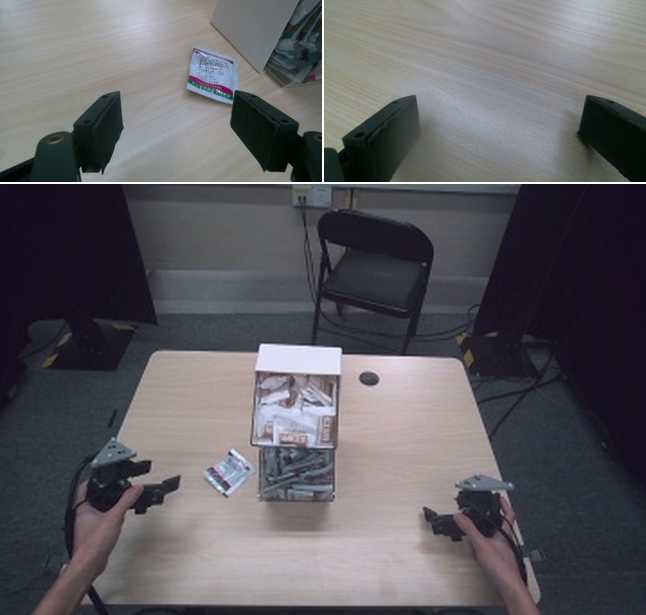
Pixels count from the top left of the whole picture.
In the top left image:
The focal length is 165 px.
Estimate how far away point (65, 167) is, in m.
0.050
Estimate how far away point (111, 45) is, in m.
0.225
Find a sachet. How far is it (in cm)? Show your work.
Position in the image: (212, 73)
Edges: (189, 67), (238, 83)
Span in the image = √((238 − 189)² + (83 − 67)²) = 52 px
Physical span ≈ 6.8 cm
Depth = focal length × physical span ÷ span in the image = 165 × 6.8 ÷ 52 = 21.6 cm
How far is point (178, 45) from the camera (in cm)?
24.1
